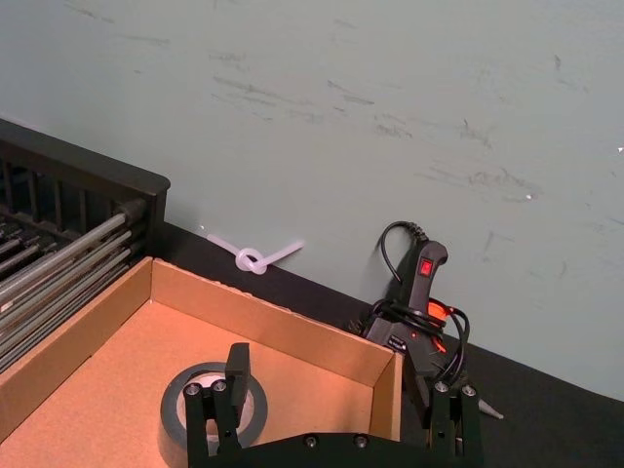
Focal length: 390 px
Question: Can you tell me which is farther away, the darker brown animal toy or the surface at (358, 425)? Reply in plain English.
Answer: I can't see the darker brown animal toy here.

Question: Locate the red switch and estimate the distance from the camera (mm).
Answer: (426, 267), 304mm

